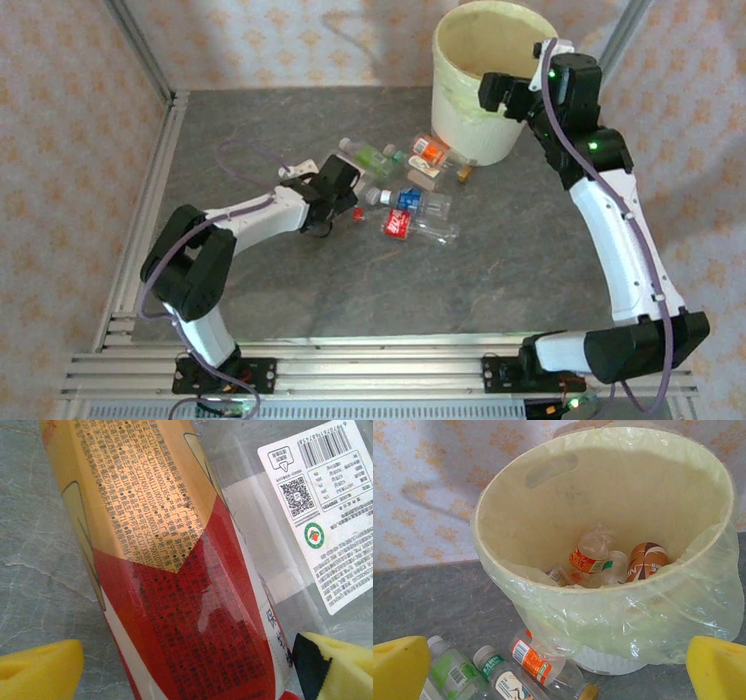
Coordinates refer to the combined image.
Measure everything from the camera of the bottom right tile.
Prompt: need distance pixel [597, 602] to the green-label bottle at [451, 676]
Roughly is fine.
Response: around 35 centimeters

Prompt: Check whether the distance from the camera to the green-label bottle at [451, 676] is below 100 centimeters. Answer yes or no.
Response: yes

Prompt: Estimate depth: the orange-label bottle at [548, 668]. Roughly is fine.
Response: around 40 centimeters

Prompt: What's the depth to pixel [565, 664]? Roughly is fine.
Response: around 41 centimeters

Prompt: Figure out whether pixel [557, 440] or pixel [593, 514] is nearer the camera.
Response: pixel [557, 440]

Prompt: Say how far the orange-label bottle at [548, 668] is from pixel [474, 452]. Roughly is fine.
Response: around 38 centimeters

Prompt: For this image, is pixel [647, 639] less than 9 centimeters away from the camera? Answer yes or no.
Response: no

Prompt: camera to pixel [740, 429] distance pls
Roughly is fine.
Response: around 39 centimeters

